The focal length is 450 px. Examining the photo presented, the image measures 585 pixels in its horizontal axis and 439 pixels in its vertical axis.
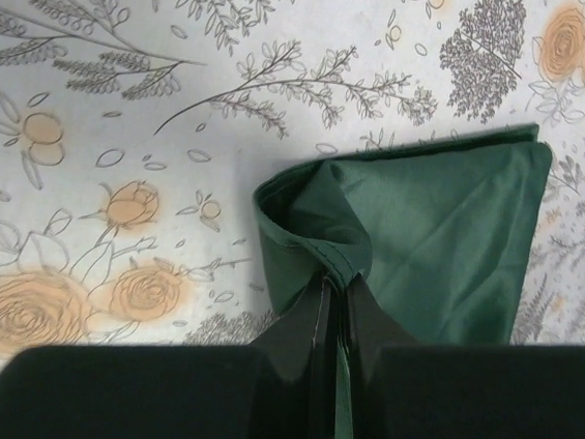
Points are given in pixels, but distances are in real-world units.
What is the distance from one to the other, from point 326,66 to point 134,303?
0.13m

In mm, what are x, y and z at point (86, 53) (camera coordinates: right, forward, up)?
(-65, 150, 53)

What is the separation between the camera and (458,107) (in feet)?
0.72

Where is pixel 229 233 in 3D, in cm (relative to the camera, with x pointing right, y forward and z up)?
(-2.6, 19.7, -0.6)

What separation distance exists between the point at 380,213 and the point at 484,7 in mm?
111

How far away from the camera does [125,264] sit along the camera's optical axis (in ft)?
0.60

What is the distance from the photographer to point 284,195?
0.20 metres

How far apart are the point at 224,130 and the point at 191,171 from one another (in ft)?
0.07

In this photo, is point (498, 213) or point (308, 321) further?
point (498, 213)

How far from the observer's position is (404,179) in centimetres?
21.7

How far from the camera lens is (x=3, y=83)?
0.14 meters

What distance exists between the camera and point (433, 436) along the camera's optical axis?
29 mm

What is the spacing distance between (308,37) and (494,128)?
0.12m

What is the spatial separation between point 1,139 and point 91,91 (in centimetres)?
3.1

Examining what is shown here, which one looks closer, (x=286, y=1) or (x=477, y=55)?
(x=286, y=1)

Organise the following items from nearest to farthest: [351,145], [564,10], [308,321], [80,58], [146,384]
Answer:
[146,384] < [308,321] < [80,58] < [351,145] < [564,10]

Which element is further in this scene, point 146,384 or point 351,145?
point 351,145

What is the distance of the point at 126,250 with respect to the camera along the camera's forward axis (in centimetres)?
18.2

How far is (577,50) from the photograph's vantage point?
0.786 ft

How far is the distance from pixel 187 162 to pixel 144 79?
33mm

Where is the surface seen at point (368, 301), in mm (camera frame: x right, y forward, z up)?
(19, 109, -20)

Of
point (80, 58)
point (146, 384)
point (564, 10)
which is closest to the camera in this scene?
point (146, 384)

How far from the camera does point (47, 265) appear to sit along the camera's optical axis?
0.17 m
